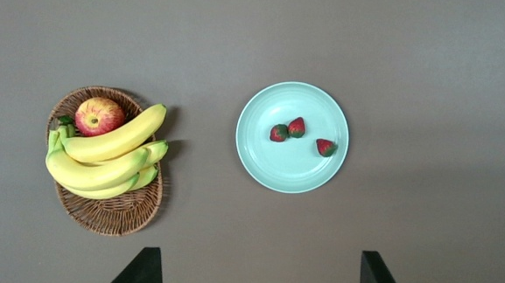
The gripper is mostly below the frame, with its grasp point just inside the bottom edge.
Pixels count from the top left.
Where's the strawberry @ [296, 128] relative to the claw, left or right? right
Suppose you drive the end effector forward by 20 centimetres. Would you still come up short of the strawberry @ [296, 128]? yes
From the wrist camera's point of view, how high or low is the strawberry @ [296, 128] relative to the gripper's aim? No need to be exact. up: 5 centimetres
